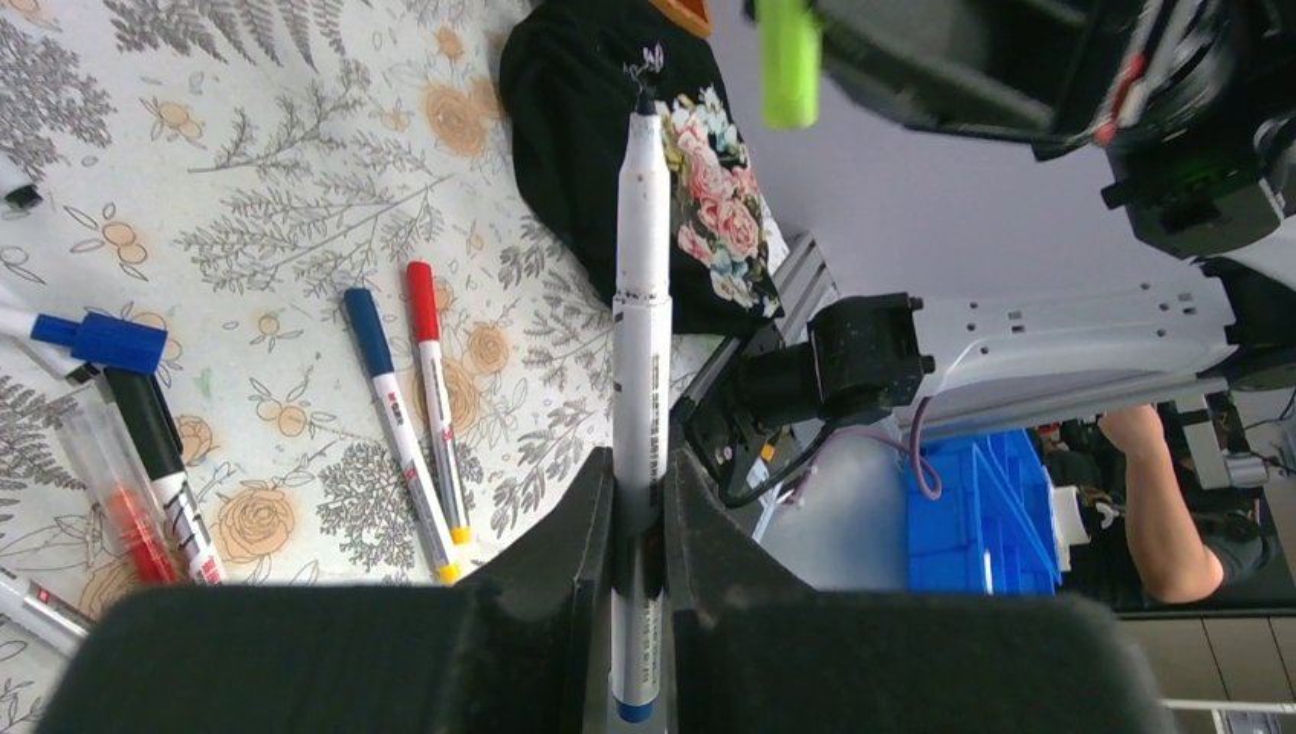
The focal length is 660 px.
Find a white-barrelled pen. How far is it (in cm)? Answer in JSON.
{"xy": [641, 305], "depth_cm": 10.6}
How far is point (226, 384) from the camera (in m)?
0.26
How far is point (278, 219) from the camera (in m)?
0.29
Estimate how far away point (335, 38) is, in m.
0.34
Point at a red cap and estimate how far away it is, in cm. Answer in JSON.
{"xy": [421, 283], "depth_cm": 33.0}
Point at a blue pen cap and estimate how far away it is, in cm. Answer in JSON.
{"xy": [358, 298], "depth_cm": 30.0}
